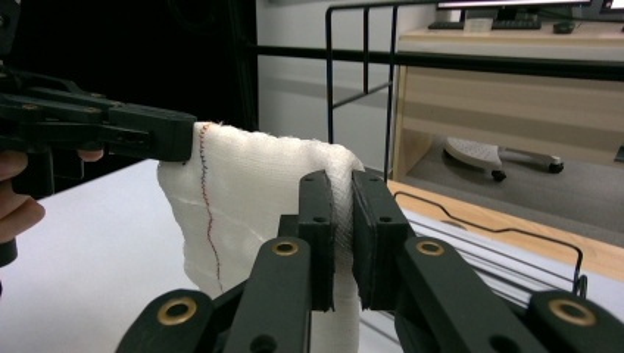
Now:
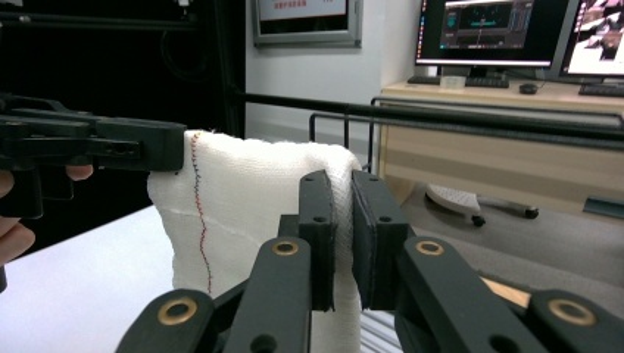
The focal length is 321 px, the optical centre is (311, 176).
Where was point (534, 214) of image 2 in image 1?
[559, 168]
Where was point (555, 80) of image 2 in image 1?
[595, 18]
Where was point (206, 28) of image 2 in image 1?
out of view
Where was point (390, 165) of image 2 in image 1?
[408, 118]
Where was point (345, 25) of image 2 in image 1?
out of view
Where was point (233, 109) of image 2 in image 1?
[244, 63]
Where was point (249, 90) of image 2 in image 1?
[261, 41]
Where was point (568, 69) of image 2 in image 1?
[612, 5]
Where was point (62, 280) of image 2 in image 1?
[84, 219]
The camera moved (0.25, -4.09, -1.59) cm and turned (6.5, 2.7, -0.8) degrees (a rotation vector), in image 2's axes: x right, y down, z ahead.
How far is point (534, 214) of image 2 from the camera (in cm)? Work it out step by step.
In image 1: (559, 168)
Lens distortion: small
Corrected for the turn = (559, 168) rotated by (-6.5, -2.7, 0.8) degrees = (536, 207)
Disparity in y = 207 - 214 = -7 px, too small to triangulate
Estimated depth ≈ 178.4 cm
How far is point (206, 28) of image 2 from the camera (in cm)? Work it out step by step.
In image 1: out of view, so can't triangulate
Estimated depth ≈ 149.5 cm
